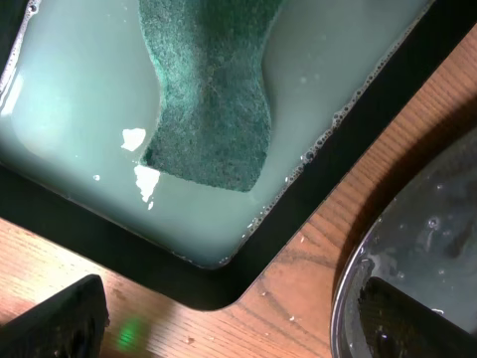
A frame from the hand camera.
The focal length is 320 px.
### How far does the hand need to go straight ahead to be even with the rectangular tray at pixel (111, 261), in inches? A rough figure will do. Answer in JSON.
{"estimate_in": 4}

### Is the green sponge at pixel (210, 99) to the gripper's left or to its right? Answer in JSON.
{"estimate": "left"}

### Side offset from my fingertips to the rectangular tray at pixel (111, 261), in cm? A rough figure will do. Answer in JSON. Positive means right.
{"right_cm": -8}

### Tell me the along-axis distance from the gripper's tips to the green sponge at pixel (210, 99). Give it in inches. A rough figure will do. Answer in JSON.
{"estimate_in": 4}

